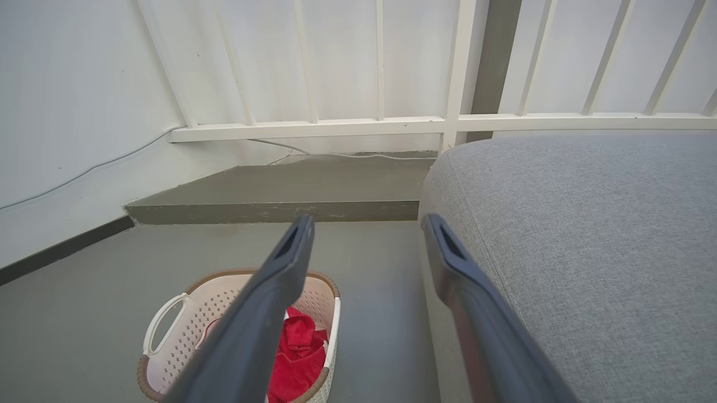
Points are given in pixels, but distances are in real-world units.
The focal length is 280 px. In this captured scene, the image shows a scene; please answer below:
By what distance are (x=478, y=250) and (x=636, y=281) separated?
0.432 ft

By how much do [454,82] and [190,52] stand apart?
2.492ft

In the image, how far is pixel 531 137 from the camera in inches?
17.95

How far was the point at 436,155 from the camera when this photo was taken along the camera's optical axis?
3.311 feet

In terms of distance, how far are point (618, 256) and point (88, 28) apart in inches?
42.45

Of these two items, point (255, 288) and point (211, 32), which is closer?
point (255, 288)

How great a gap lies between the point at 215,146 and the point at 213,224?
280 millimetres

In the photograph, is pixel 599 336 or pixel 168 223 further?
pixel 168 223

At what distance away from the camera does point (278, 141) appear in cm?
97.4

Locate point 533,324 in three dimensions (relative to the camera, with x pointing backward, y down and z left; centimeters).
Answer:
(-21.9, 10.2, -14.4)

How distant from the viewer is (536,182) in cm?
34.1

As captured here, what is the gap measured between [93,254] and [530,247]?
1.084 metres

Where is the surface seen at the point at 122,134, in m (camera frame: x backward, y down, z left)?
(-0.756, -0.187, 0.667)

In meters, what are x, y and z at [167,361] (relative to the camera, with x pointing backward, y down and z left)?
(-0.429, 0.262, 0.308)

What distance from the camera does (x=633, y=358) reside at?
0.565ft

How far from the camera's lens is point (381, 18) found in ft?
2.107

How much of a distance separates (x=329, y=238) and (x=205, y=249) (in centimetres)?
35.3

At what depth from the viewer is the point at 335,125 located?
31.45 inches

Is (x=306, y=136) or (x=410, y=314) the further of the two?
(x=306, y=136)

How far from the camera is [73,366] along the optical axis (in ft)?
1.683

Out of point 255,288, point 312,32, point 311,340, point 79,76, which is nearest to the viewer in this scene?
point 255,288

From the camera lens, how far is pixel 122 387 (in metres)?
0.480

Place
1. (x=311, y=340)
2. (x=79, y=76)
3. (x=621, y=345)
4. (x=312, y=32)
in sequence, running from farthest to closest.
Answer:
(x=312, y=32), (x=79, y=76), (x=311, y=340), (x=621, y=345)
